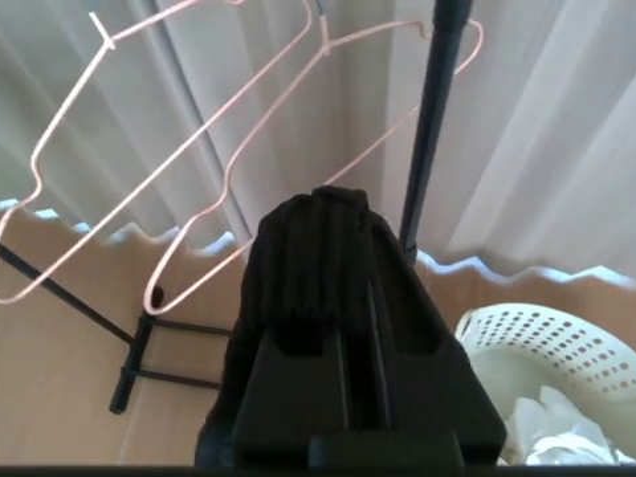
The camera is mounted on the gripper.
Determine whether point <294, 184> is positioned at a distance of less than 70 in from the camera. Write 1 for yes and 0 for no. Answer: 1
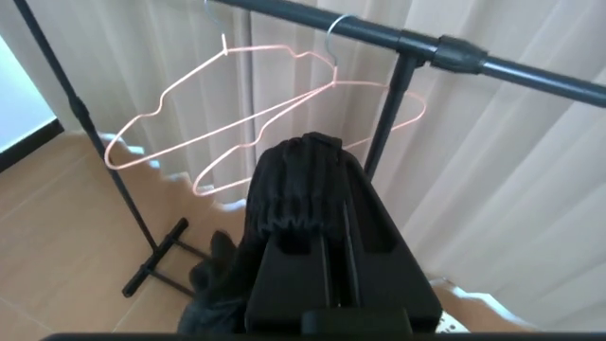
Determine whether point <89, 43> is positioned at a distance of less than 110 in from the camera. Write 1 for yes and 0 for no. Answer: 1
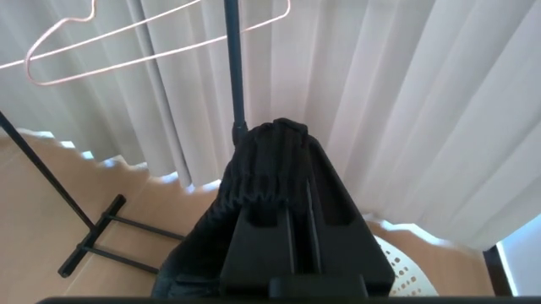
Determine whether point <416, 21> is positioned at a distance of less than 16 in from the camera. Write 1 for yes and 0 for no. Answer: 0
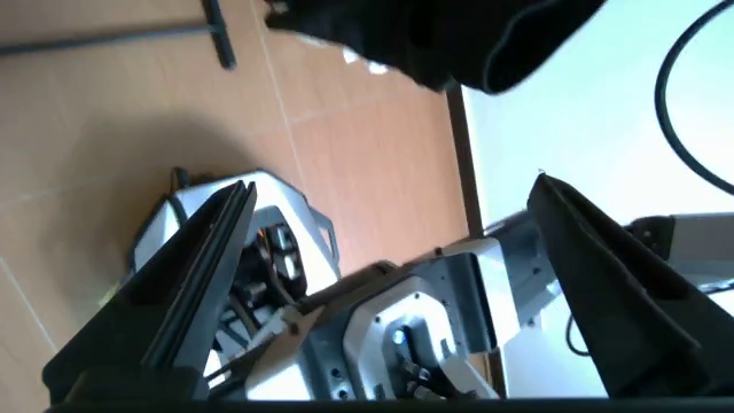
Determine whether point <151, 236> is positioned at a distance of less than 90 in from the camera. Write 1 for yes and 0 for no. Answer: 1
